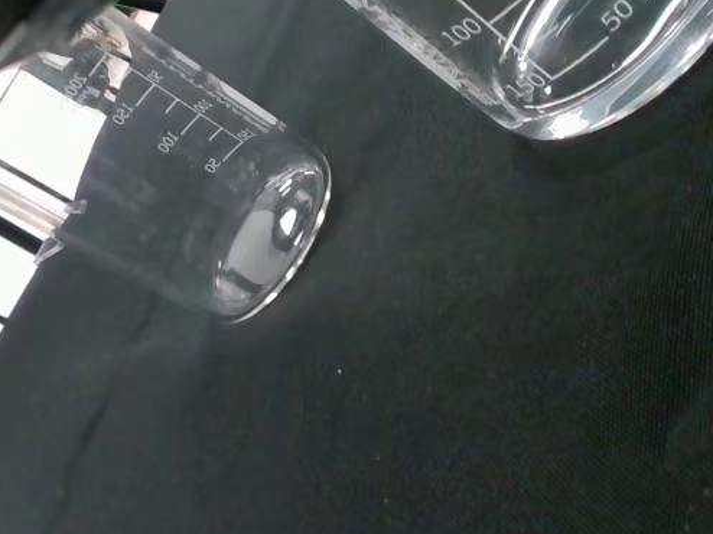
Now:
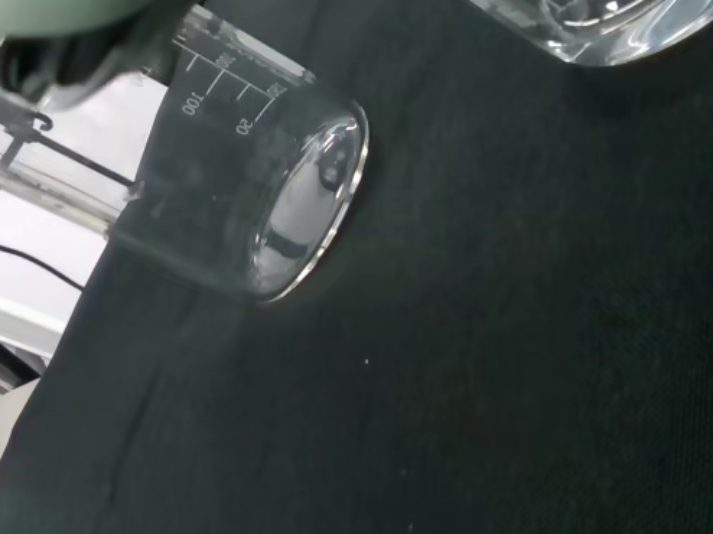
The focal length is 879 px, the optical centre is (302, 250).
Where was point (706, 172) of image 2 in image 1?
[628, 225]
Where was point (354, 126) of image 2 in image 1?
[315, 171]
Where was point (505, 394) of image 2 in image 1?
[468, 393]
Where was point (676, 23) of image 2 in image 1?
[606, 112]
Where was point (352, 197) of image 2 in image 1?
[317, 231]
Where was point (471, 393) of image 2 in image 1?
[438, 393]
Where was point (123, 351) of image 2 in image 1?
[67, 367]
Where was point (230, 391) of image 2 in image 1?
[197, 400]
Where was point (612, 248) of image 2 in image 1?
[555, 280]
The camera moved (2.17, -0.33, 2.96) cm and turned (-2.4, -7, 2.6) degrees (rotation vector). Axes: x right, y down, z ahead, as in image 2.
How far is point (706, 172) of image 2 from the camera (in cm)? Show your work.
In image 1: (628, 225)
Lens distortion: small
With the camera's turn undone = (628, 225) rotated by (2.4, 7, -2.6) degrees = (755, 167)
Shift in x = 755 - 706 = 49 px
Pixels from centre = 755 - 302 = 453 px
Depth = (focal length * move right - pixels from centre * move ahead) / shift = (879 * 2.17 - 453 * 2.96) / 49 = (1907.43 - 1340.88) / 49 = 566.55 / 49 = 11.6 cm
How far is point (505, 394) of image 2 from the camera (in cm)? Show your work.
In image 1: (468, 393)
Lens distortion: small
With the camera's turn undone = (468, 393) rotated by (2.4, 7, -2.6) degrees = (587, 349)
Shift in x = 587 - 505 = 82 px
Pixels from centre = 587 - 302 = 285 px
Depth = (focal length * move right - pixels from centre * move ahead) / shift = (879 * 2.17 - 285 * 2.96) / 82 = (1907.43 - 843.6) / 82 = 1063.83 / 82 = 13.0 cm
